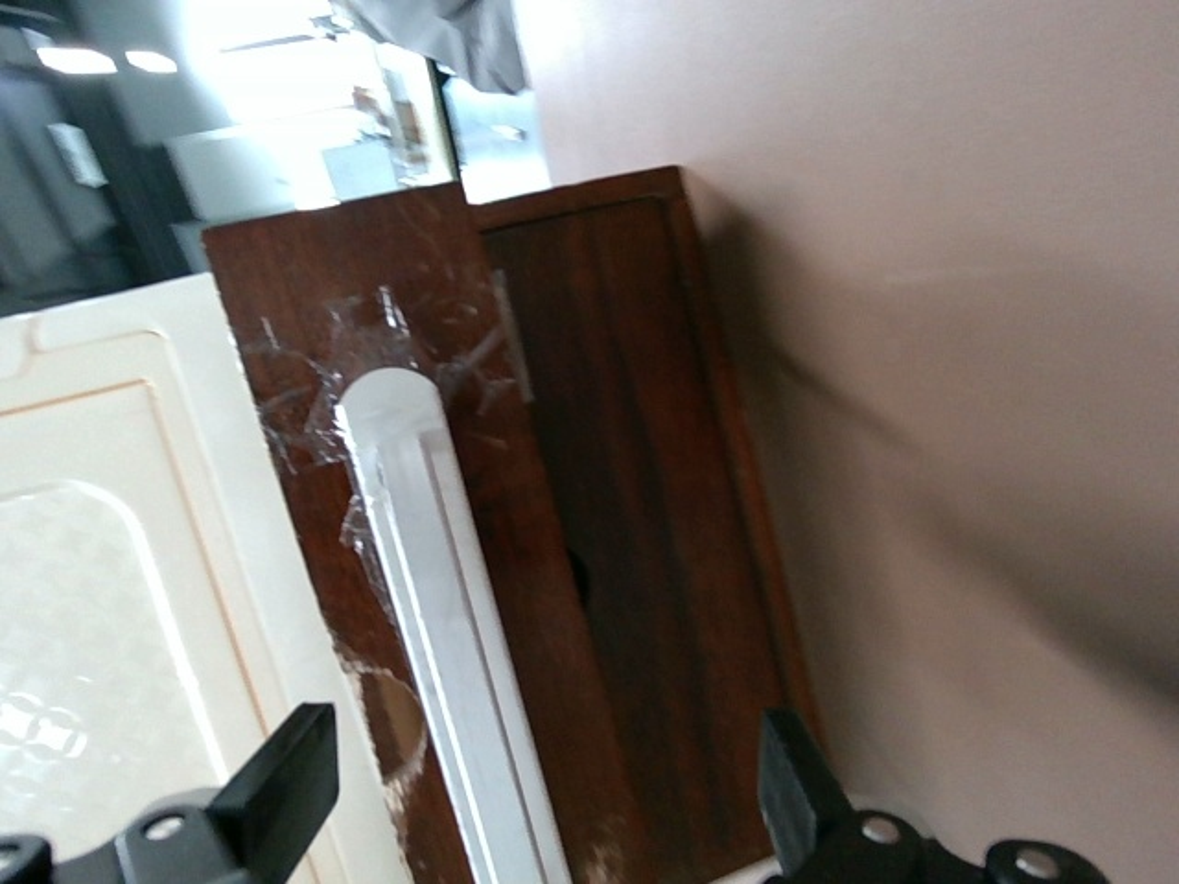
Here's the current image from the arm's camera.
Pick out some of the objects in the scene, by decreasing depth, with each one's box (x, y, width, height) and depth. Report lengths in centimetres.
1. dark brown wooden board: [475, 169, 341, 715], 34.3 cm
2. dark wooden cabinet door: [206, 169, 610, 715], 33.6 cm
3. cream panel door: [0, 276, 409, 608], 30.4 cm
4. dark brown wooden board: [204, 186, 450, 698], 22.7 cm
5. white plastic strip: [339, 368, 232, 516], 20.7 cm

